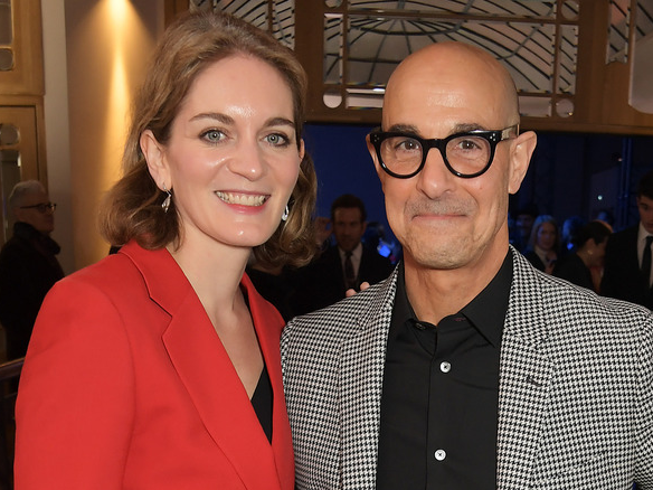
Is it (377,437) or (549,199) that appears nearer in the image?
(377,437)

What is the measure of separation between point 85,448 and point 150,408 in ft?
0.43

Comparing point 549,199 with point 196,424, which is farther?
point 549,199

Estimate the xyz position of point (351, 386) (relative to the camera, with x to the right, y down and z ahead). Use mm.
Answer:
(52, 290, 1284)

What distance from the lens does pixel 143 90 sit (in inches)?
54.2

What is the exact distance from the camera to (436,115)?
122 centimetres

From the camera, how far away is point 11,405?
221cm

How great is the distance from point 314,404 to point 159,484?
0.36 m

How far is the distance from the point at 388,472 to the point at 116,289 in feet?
2.03

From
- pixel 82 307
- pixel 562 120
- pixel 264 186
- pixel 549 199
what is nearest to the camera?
pixel 82 307

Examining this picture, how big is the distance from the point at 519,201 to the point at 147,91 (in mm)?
12322

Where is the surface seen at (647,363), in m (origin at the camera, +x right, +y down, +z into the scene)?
(0.60, 0.22, 1.14)

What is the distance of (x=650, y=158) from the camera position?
11.6 metres

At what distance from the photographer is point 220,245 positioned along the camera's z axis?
138 cm

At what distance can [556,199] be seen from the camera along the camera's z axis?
12.8 m

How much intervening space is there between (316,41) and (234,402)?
14.7 feet

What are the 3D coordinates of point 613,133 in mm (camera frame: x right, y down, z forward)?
(2473, -961, 5269)

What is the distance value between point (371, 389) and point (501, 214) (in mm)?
438

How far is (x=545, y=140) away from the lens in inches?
531

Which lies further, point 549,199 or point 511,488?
point 549,199

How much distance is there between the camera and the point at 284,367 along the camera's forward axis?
56.9 inches

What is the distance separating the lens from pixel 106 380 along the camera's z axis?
1.07 metres

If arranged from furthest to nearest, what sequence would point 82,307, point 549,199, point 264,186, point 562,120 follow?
1. point 549,199
2. point 562,120
3. point 264,186
4. point 82,307
